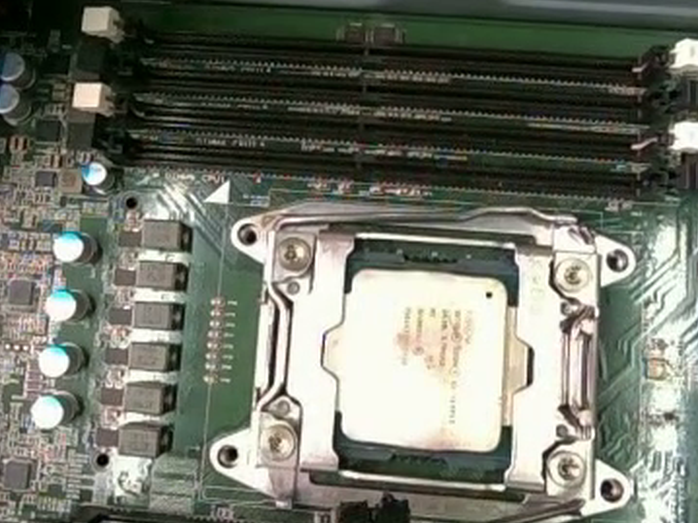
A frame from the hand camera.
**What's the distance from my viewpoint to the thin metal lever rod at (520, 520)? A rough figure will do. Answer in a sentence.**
In this image, the depth of the thin metal lever rod at (520, 520) is roughly 8 inches.

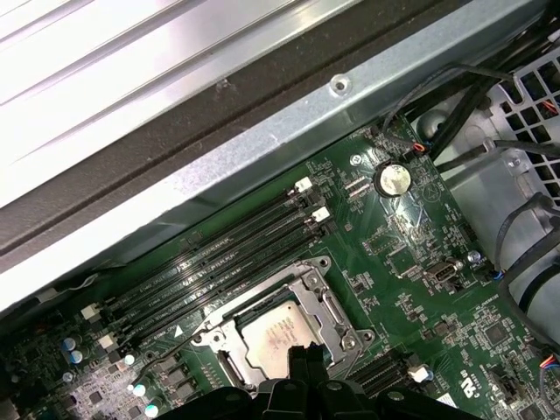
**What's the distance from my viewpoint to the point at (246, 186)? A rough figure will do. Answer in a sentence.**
In this image, the depth of the point at (246, 186) is roughly 8 inches.

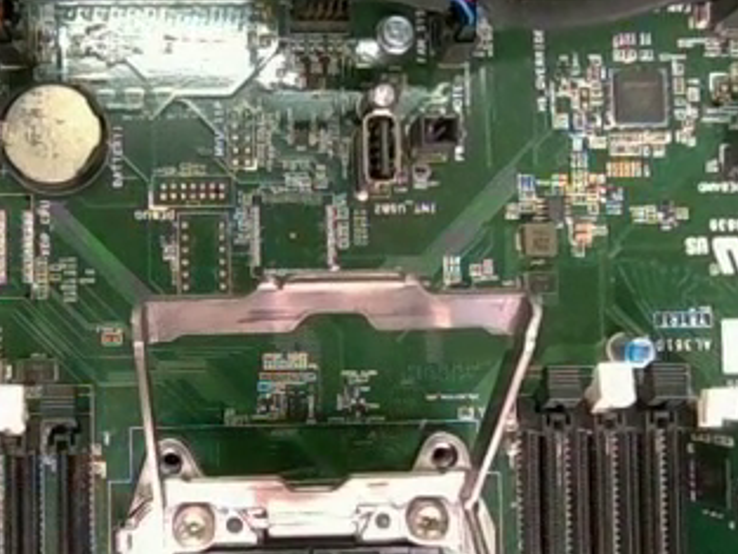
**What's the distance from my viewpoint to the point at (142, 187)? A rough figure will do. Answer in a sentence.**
In this image, the depth of the point at (142, 187) is roughly 7 inches.

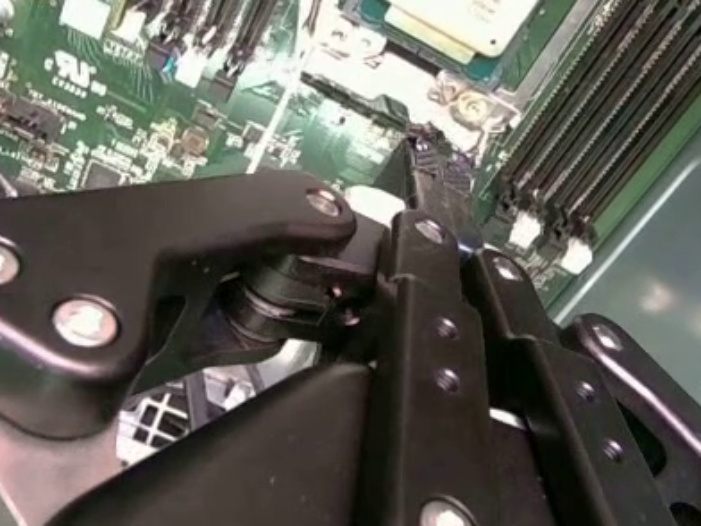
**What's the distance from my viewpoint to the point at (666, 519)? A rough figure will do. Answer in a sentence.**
In this image, the depth of the point at (666, 519) is roughly 3 inches.

